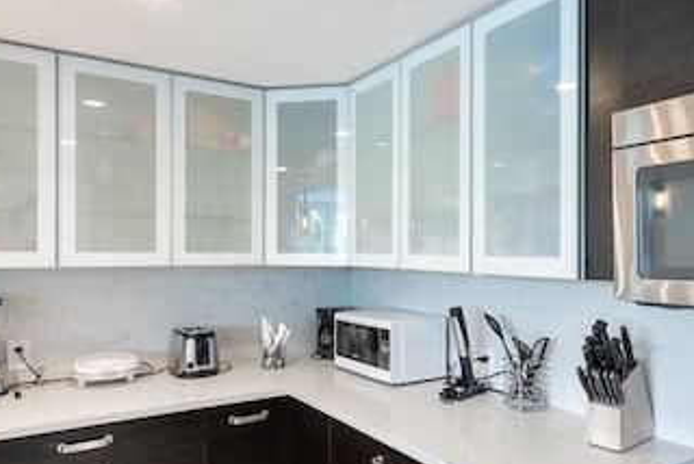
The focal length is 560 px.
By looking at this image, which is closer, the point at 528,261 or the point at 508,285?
the point at 528,261

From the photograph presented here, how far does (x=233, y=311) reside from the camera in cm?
282

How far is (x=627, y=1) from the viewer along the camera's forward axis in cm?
126

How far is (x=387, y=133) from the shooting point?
2.30 metres

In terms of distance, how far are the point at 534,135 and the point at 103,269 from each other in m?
1.91

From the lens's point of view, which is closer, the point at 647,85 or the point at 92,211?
the point at 647,85

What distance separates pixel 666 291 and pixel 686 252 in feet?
0.30

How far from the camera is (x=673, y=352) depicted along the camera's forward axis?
1.52 metres

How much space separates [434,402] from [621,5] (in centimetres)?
137

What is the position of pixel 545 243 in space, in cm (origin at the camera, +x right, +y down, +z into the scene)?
(57, 4, 156)

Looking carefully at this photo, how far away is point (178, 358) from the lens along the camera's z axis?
2.50m

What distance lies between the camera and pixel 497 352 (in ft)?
7.00

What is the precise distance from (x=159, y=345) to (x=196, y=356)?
276mm

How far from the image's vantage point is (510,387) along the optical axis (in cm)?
191

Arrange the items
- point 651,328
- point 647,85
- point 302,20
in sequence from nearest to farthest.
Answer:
point 647,85, point 651,328, point 302,20

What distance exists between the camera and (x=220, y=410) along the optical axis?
2.12 m

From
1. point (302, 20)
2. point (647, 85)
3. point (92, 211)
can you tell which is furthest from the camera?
point (92, 211)

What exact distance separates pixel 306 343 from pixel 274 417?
801mm

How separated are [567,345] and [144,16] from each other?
1766mm

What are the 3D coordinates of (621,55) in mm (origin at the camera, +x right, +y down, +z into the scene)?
(645, -410, 1272)

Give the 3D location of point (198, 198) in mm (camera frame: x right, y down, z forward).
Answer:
(-627, -139, 2492)

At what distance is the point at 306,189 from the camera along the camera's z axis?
8.62 ft
